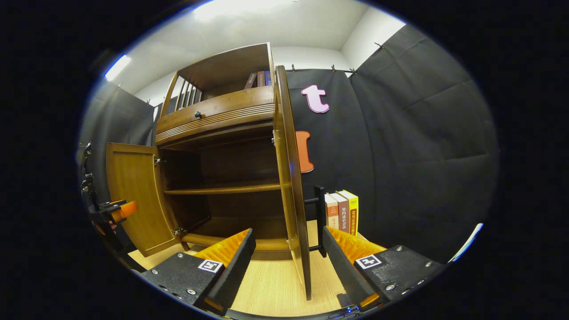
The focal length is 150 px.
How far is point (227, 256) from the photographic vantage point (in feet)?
0.278

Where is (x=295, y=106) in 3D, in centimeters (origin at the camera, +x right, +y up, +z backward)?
(7.6, 50.4, -103.7)

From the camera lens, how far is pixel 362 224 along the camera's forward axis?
3.155 ft

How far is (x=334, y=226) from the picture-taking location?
1.646ft

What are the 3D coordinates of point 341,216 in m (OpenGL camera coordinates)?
(0.213, -0.230, -0.486)

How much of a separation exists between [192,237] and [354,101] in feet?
5.115

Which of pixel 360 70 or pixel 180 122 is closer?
pixel 180 122

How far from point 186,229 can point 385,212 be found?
1.351 m

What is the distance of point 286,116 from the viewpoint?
0.157 m

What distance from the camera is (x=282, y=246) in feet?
1.516

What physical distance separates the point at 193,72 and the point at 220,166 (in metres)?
0.783

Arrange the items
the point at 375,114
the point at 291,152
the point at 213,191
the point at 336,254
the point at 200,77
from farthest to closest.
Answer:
the point at 375,114, the point at 200,77, the point at 213,191, the point at 291,152, the point at 336,254

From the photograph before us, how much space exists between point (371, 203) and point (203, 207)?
4.103ft

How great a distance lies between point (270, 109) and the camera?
17.79 inches

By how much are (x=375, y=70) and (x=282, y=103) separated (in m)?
1.198

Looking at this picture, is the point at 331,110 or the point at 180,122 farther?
the point at 331,110

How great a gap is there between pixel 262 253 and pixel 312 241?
0.277 meters

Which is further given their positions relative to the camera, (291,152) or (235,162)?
(235,162)

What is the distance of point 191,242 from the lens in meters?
0.472

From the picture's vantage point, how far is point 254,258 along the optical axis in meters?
0.505

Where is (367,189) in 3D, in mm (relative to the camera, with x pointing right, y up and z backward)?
(642, -228, -976)

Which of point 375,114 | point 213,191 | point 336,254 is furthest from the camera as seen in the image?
point 375,114

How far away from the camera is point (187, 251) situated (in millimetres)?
483
